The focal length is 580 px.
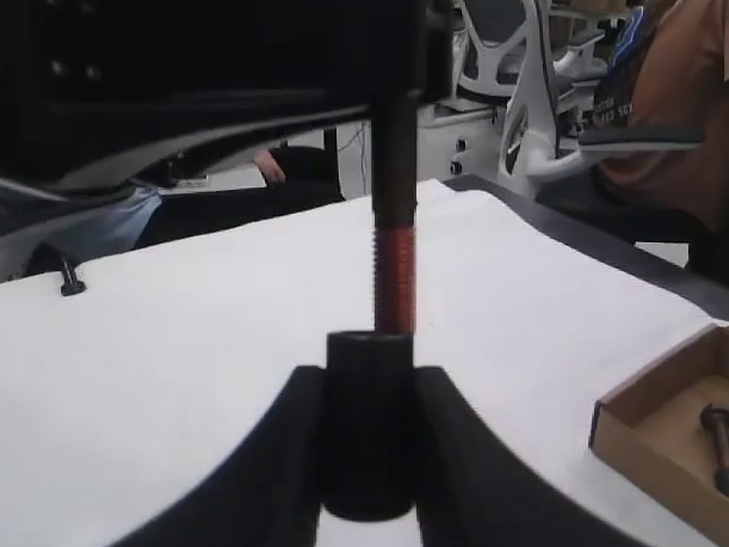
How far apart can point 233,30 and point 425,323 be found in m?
0.44

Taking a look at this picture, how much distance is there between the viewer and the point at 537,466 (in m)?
0.39

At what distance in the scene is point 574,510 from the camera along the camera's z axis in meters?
0.07

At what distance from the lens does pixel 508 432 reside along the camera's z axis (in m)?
0.42

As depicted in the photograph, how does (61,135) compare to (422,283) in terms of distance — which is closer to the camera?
(61,135)

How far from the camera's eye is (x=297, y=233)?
69.7cm

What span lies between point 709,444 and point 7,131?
44.6 cm

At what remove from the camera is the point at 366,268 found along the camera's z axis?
62.2 centimetres

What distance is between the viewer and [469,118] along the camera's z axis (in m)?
3.53

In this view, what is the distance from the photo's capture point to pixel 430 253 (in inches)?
25.59

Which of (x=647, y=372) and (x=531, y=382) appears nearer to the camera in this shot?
(x=647, y=372)

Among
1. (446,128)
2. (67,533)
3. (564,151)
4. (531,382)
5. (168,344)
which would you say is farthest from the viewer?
(446,128)

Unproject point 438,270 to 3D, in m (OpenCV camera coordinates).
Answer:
(0.078, -0.003, 0.618)

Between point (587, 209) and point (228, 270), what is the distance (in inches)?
45.59

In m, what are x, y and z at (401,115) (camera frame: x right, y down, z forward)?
(0.007, -0.030, 0.108)

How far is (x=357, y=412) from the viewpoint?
109 millimetres

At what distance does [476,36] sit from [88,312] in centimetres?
238.8
